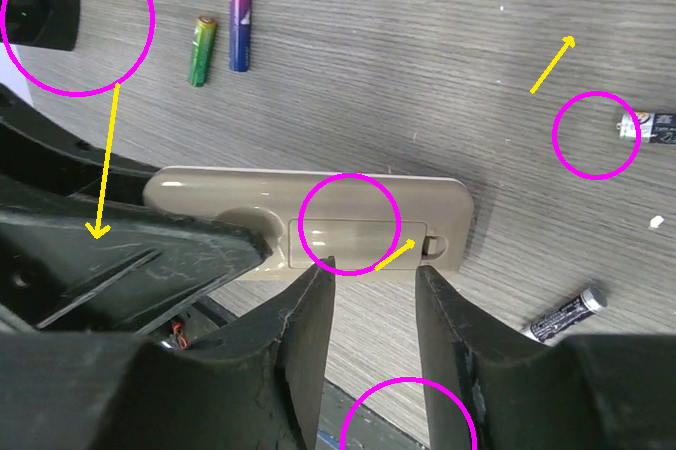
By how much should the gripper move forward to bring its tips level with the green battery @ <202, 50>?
6.1 inches
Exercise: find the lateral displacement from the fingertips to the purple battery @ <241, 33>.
2.9 inches to the left
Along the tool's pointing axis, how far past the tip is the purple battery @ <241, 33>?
5.5 inches
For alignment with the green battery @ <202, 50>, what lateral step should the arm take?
4.2 inches to the left
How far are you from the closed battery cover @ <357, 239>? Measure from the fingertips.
0.8 inches
